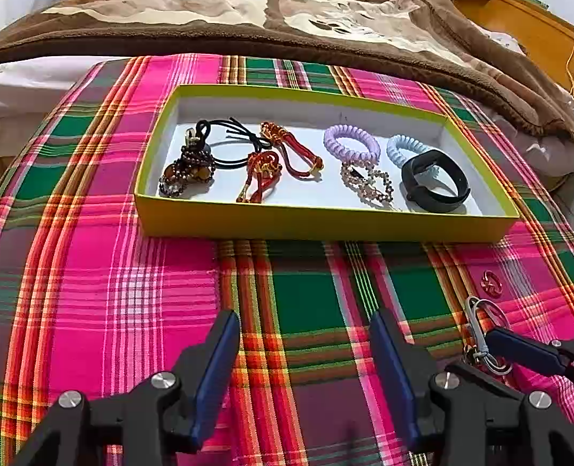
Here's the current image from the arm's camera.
What's the distance to the surface at x=196, y=435 from the camera position? Answer in a sentence.
Answer:
The camera depth at the surface at x=196, y=435 is 6.4 centimetres.
So how far is the surface at x=185, y=434 from the surface at x=505, y=235? Answer in a sentence.
Answer:
The Euclidean distance from the surface at x=185, y=434 to the surface at x=505, y=235 measures 29.2 centimetres.
Which sits closer to the camera, the surface at x=332, y=108 or the surface at x=82, y=137, in this frame? Answer in a sentence.
Answer:
Of the surface at x=332, y=108 and the surface at x=82, y=137, the one in front from the camera's view is the surface at x=82, y=137.
Compare the depth of the surface at x=59, y=165 and the surface at x=185, y=434; which is closer to the camera? Answer in a sentence.
Answer:
Between the surface at x=59, y=165 and the surface at x=185, y=434, the lens is nearest to the surface at x=185, y=434.
checking depth order, the surface at x=41, y=315 or the surface at x=505, y=235 nearer the camera? Answer in a sentence.
Answer:
From the camera's viewpoint, the closer of the surface at x=41, y=315 and the surface at x=505, y=235 is the surface at x=41, y=315.
Give me the direct distance from the surface at x=41, y=315 to the surface at x=82, y=137. Answer in a sentence.
Answer:
The surface at x=82, y=137 lies at a distance from the surface at x=41, y=315 of about 17.0 centimetres.
